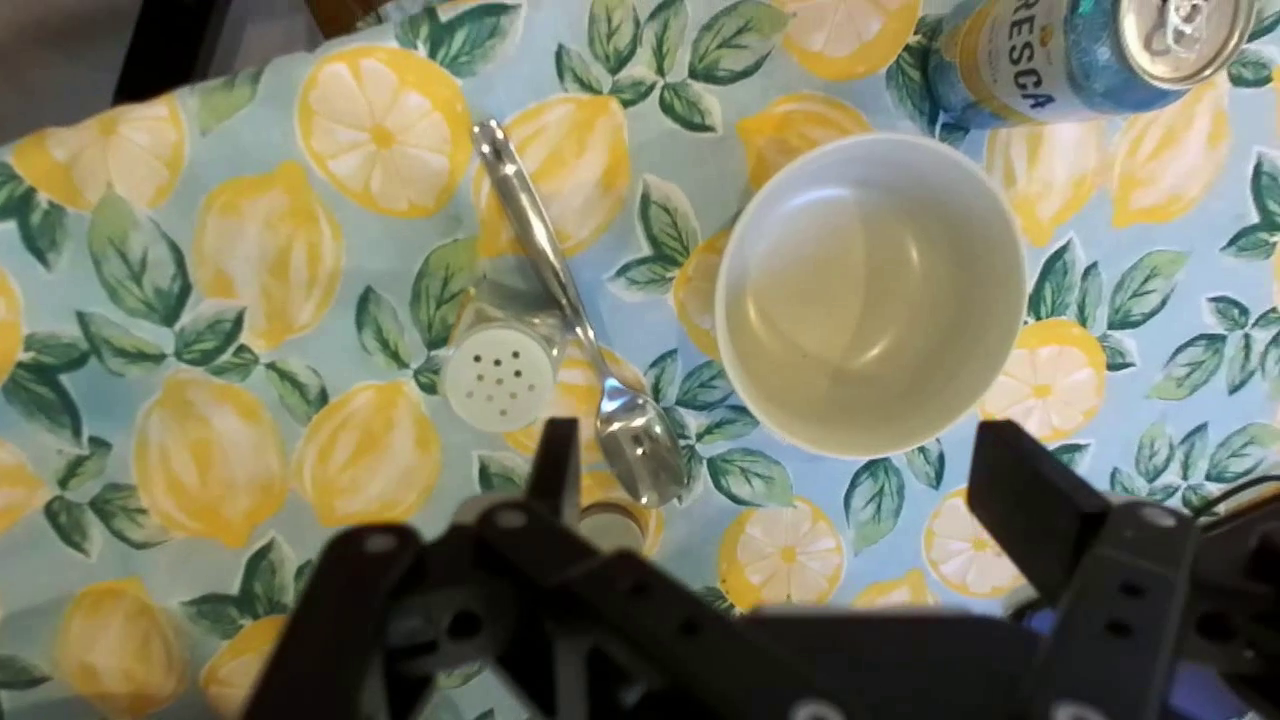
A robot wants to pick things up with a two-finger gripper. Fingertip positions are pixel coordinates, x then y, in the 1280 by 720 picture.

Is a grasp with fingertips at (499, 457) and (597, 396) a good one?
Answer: No

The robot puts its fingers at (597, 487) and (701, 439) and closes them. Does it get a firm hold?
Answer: Yes

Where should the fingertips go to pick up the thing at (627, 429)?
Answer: [[587, 465], [684, 407]]

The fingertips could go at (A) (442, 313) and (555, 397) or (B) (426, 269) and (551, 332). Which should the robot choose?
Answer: A

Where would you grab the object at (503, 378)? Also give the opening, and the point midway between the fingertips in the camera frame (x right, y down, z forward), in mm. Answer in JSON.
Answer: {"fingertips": [[421, 347], [581, 370]], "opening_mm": 63, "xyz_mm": [-56, -1, 293]}

